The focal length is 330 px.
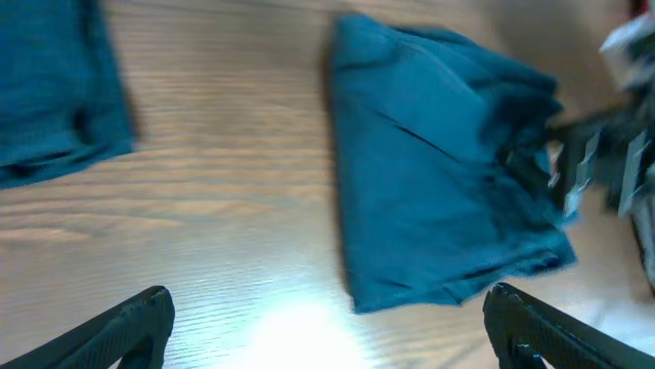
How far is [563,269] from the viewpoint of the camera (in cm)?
40.4

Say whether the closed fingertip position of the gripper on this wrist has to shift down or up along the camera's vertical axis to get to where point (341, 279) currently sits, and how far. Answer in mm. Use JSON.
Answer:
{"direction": "down", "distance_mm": 61}

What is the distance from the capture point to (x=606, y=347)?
0.207 ft

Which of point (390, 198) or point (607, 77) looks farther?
point (607, 77)

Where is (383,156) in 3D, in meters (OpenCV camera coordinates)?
(0.054, -0.030, 0.346)

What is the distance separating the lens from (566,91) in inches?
16.50

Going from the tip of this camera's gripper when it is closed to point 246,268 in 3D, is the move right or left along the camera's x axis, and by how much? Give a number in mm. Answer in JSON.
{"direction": "left", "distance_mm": 78}

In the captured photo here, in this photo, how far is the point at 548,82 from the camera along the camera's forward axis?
391 mm

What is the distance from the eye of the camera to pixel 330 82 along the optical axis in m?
0.34

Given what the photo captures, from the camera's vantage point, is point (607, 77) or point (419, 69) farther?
point (607, 77)

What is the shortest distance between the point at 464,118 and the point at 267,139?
0.21 metres

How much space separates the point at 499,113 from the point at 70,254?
44.3 centimetres

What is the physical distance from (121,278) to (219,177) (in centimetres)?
11.9

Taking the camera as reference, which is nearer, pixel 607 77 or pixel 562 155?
pixel 562 155

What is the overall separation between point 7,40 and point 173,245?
0.658ft

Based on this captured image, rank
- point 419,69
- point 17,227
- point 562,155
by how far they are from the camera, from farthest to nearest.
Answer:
point 419,69 → point 17,227 → point 562,155

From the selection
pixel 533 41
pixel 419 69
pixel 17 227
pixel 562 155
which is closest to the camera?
pixel 562 155

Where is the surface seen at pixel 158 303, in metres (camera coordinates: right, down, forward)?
(-0.046, 0.032, 0.088)

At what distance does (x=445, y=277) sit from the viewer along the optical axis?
0.35m

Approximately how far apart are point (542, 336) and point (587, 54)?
50.7 centimetres

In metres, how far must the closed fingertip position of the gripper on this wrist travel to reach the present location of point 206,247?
0.24

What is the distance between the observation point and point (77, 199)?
280mm

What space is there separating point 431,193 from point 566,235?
0.19 metres

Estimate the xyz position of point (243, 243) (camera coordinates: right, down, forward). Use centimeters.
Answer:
(-8.2, 5.5, 31.2)

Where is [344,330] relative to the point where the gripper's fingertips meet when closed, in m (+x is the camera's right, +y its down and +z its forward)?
(0.015, 0.112, 0.237)

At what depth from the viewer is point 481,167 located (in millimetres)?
376

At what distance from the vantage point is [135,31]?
0.977ft
